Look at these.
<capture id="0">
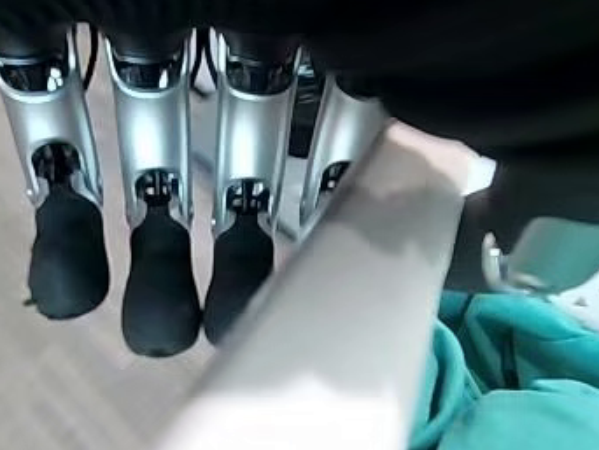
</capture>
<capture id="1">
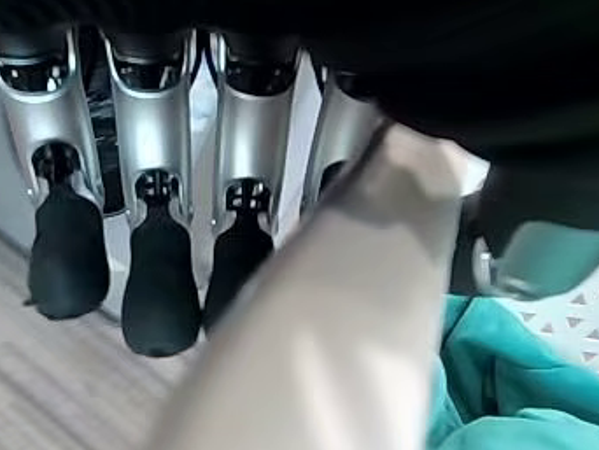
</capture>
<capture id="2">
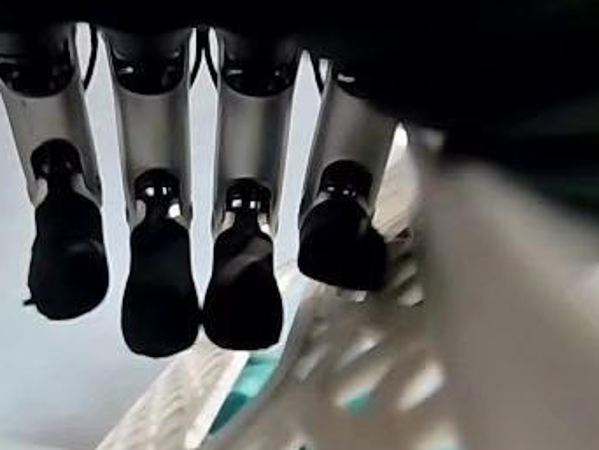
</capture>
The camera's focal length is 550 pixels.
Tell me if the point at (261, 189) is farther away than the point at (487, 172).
yes
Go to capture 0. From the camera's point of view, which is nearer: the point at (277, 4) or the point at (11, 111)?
the point at (277, 4)
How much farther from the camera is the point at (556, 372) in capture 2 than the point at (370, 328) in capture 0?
1.7 in
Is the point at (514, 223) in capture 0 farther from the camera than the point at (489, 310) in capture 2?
no
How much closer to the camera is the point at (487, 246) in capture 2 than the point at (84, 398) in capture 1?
35.9 in
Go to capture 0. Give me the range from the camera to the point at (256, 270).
4.5 in
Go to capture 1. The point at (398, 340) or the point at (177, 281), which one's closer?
the point at (398, 340)
